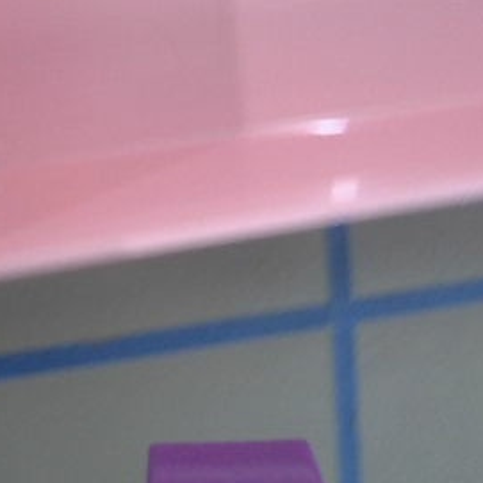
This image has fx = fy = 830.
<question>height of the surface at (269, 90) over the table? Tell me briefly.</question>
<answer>Its height is 0.0in.</answer>
